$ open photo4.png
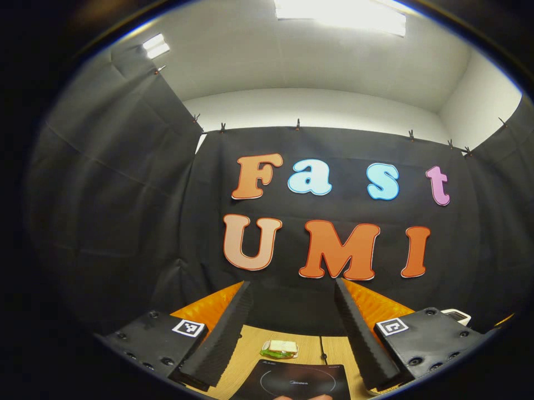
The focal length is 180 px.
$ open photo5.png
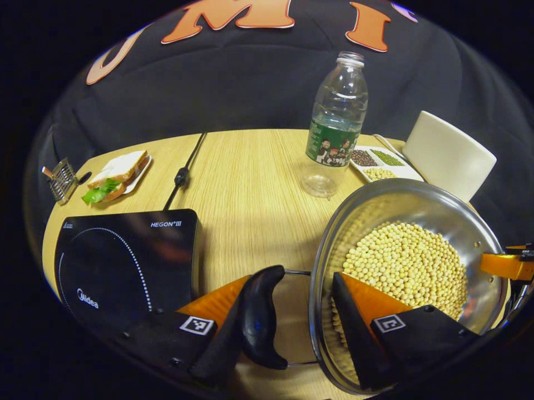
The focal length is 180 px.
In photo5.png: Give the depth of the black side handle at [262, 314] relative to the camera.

9.0cm

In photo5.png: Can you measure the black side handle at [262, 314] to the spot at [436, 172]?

40.9cm

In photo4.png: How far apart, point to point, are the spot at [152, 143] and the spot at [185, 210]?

48.1cm

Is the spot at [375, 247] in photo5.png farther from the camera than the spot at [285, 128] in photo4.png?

No

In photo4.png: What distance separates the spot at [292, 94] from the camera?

207.8cm

